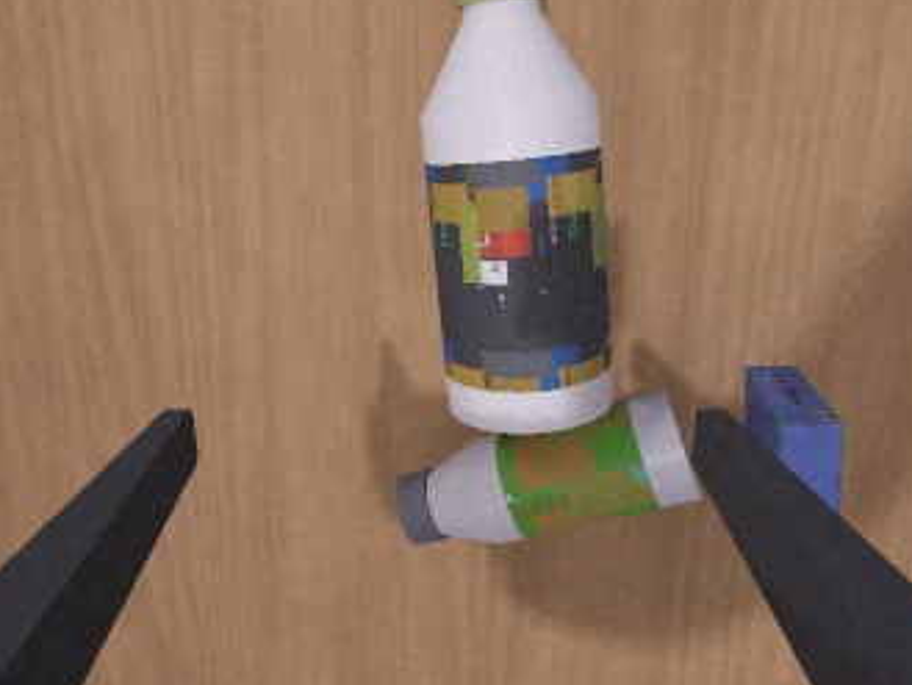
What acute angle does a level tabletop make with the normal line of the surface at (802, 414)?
2°.
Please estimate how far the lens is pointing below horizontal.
69°.
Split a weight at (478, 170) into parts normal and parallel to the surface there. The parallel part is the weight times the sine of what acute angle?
16°.
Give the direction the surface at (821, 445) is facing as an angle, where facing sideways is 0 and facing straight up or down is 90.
90°.
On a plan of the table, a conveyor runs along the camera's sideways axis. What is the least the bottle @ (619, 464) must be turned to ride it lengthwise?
21°.
